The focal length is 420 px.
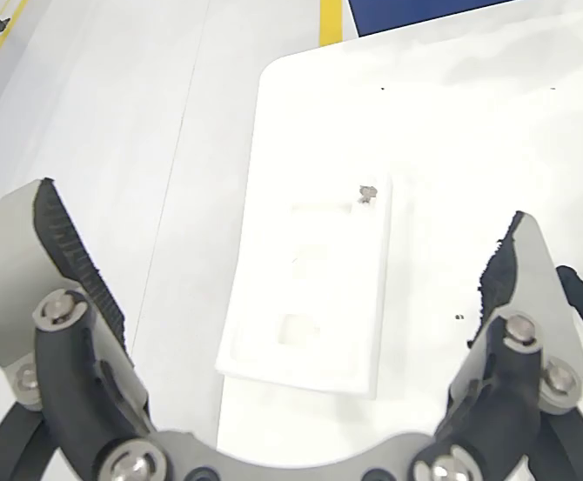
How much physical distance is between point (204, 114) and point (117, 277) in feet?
2.410

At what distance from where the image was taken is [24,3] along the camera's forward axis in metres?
2.943

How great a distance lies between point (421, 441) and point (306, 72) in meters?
0.781

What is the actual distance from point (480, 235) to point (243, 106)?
131.0cm

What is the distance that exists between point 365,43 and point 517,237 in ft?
2.425

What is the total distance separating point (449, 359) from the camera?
492 millimetres

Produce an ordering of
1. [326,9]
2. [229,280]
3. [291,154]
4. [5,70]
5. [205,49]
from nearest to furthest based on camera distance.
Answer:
1. [291,154]
2. [229,280]
3. [326,9]
4. [205,49]
5. [5,70]

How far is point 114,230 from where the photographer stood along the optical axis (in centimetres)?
161.3

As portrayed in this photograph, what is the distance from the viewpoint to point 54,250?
93mm

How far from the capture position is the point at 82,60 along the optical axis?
2254 millimetres

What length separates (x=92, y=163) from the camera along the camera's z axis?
183.2 centimetres

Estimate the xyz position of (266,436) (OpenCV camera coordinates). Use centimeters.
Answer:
(-3.0, 23.6, 52.7)

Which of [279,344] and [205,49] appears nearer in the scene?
[279,344]

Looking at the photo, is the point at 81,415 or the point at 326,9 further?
the point at 326,9

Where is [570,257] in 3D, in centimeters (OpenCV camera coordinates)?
(33.0, 2.1, 48.4)

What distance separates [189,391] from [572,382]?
1.278 meters

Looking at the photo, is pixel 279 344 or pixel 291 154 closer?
pixel 279 344

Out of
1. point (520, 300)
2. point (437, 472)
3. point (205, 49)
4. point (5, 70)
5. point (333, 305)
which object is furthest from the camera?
point (5, 70)

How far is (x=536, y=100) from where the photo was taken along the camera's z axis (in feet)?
1.887

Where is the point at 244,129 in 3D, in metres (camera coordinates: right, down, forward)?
(-0.184, -0.431, 1.589)

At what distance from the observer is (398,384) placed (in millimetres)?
501

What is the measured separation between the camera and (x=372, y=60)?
718mm

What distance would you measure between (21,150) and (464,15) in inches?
86.39
